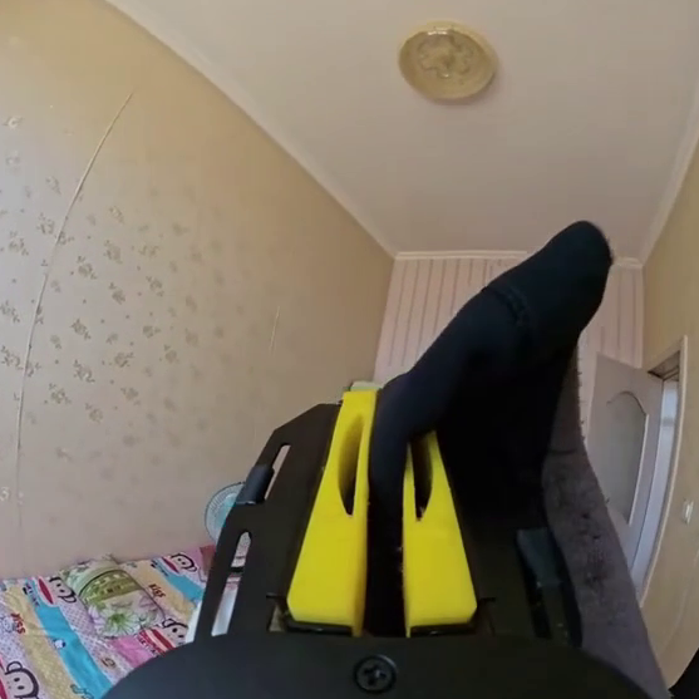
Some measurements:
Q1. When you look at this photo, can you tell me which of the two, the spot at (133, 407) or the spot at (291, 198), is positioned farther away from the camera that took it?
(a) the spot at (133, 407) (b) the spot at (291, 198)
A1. b

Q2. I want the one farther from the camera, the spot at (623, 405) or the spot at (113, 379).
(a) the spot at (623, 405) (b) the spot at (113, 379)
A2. a

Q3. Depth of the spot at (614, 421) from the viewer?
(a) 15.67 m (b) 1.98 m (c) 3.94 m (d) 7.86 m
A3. b

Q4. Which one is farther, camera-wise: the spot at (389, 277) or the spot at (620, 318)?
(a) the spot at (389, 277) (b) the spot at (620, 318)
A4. a

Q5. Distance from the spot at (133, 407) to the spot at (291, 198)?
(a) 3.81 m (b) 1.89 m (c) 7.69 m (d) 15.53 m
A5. b

